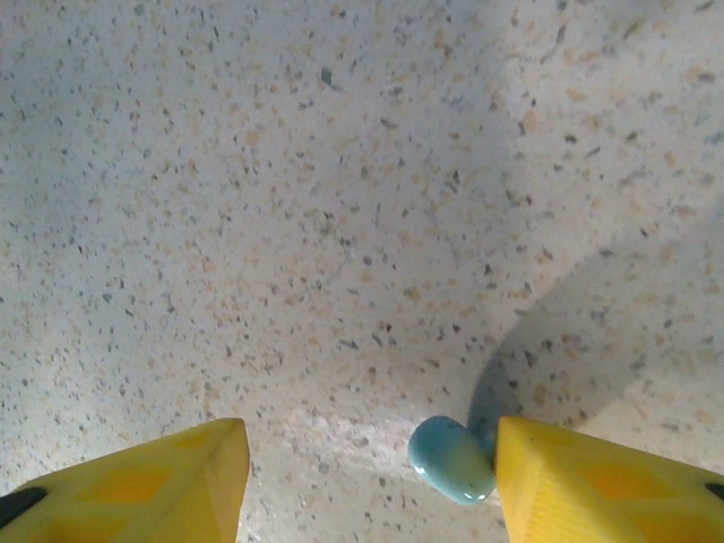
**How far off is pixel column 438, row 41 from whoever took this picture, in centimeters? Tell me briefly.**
Pixel column 438, row 41 is at a depth of 9.8 centimeters.

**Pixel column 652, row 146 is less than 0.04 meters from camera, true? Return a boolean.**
false

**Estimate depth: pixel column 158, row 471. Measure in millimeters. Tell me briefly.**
From the lens, pixel column 158, row 471 is about 70 millimeters away.

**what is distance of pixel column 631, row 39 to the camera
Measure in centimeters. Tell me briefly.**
Seen from the camera, pixel column 631, row 39 lies at a depth of 8.3 centimeters.

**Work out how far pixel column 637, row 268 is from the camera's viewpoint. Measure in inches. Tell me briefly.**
Pixel column 637, row 268 is at a depth of 3.4 inches.

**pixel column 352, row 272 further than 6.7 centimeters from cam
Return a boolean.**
true

